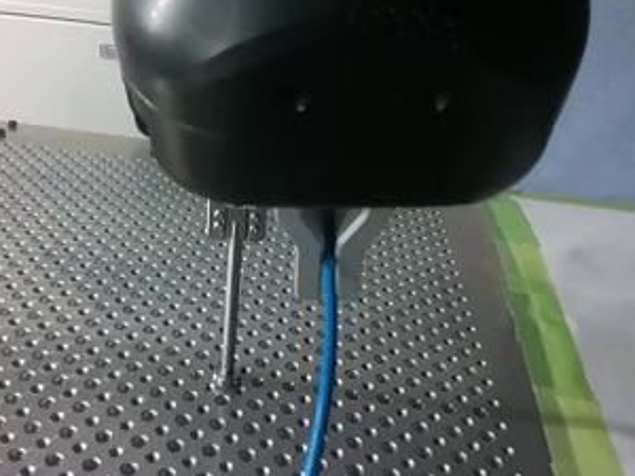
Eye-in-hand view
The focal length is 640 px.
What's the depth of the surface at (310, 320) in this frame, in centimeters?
47.0 cm.
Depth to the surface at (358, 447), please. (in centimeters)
37.2 cm.
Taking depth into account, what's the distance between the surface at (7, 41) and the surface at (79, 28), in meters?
0.137 m.
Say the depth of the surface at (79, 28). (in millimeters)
1136 mm.
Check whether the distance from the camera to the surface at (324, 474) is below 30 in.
Yes.
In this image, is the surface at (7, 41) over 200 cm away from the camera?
No.
